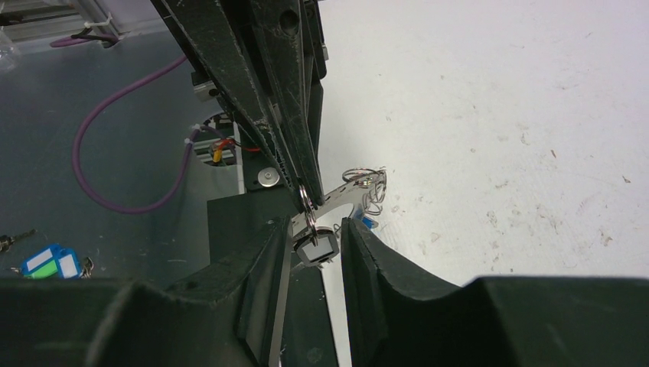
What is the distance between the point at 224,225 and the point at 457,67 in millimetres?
430

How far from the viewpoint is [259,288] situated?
0.080 meters

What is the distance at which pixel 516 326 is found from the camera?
0.032 metres

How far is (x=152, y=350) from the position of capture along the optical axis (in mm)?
35

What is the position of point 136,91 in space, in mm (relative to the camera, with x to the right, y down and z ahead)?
(-303, -150, 539)

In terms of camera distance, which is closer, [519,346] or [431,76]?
[519,346]

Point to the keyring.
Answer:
[308, 205]

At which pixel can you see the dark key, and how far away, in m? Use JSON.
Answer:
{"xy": [315, 246], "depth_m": 0.165}

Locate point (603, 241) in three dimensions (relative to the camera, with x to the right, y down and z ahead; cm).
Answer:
(34.4, 7.1, 40.1)

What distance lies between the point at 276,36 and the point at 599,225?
0.472 m

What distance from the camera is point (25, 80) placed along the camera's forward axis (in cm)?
56.0

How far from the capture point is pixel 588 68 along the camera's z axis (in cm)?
51.7

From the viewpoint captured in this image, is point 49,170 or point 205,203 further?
point 49,170

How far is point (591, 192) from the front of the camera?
429 millimetres

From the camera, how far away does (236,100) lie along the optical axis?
0.139m

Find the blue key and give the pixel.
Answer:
(368, 222)

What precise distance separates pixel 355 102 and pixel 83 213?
415 millimetres

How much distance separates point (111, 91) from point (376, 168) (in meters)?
0.450

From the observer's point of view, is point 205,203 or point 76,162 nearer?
point 205,203

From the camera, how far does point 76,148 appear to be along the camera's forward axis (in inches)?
19.32
